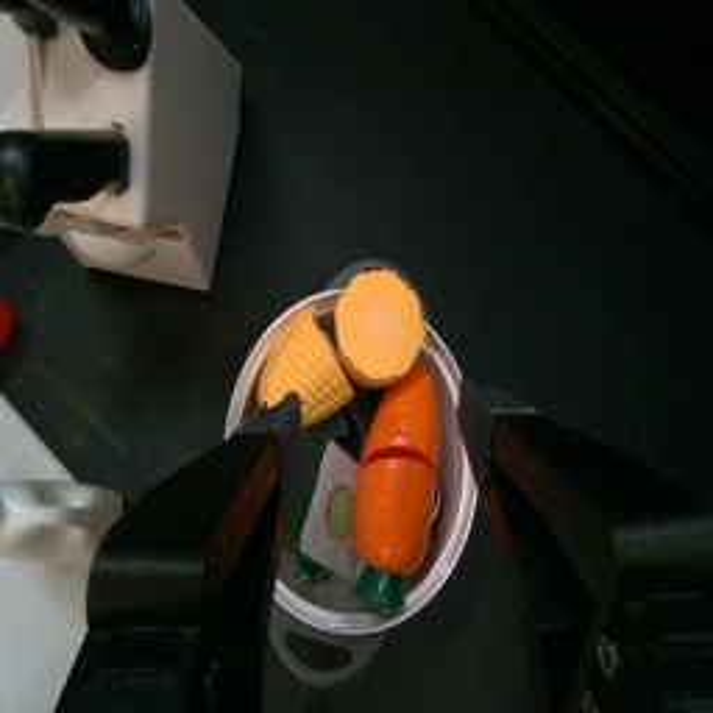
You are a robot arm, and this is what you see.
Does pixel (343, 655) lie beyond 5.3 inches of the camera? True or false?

True

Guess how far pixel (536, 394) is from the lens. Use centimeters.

25 centimeters

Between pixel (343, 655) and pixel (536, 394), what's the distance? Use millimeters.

151 millimeters

